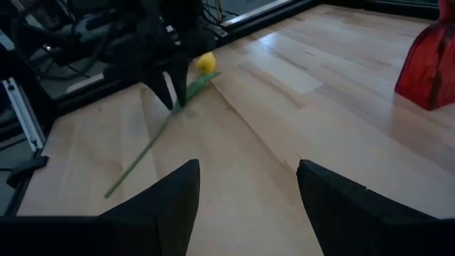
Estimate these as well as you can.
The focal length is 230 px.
Operator: What two moves in the plane normal to the approach direction would put the TCP in line with the yellow tulip @ (206, 63) (centimetres)?
Robot: left 5.8 cm, up 1.7 cm
Operator: In gripper-forward terms, how far away is the yellow tulip @ (206, 63) from the tips (centimetres)?
Robot: approximately 38.0 cm
